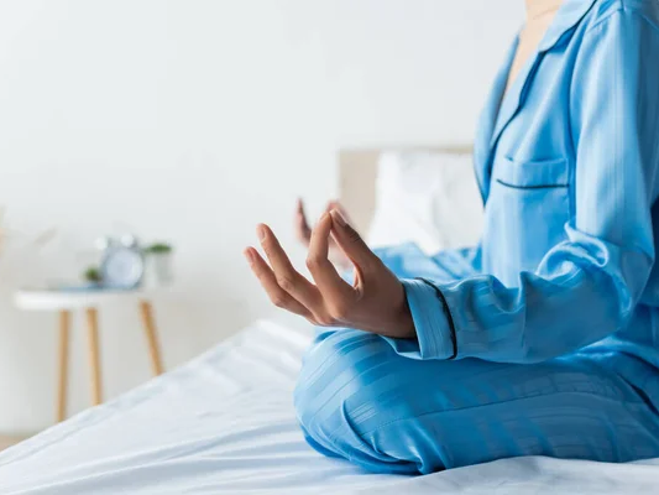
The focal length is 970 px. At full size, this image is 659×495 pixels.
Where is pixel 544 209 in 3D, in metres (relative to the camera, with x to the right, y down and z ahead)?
(0.25, -0.04, 1.14)

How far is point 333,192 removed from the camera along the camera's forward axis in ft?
9.88

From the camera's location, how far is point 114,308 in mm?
3230

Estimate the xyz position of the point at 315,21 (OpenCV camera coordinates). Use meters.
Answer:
(-0.04, -0.69, 2.96)

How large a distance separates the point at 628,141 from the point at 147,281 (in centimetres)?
220

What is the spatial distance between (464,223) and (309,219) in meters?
0.76

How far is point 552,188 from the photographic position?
112 cm

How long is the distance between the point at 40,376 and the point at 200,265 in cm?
71

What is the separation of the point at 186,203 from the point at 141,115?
1.05 feet

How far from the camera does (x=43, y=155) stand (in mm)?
3202

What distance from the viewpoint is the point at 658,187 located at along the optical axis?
1064 mm

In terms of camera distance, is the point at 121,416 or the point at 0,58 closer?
the point at 121,416

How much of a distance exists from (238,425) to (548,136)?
533 mm

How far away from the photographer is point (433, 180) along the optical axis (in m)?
2.47

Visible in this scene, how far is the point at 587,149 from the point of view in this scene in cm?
102

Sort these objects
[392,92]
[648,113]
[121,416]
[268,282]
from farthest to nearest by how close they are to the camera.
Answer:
[392,92] → [121,416] → [648,113] → [268,282]

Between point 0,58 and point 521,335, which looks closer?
point 521,335

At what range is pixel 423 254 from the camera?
1.54 metres

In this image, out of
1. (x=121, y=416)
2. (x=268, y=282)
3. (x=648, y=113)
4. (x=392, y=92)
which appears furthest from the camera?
(x=392, y=92)

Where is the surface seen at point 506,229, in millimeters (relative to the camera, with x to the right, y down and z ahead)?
(219, -22, 1200)

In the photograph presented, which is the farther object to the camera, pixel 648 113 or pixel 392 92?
pixel 392 92

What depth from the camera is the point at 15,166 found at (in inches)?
127

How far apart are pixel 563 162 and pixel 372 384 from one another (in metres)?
0.35
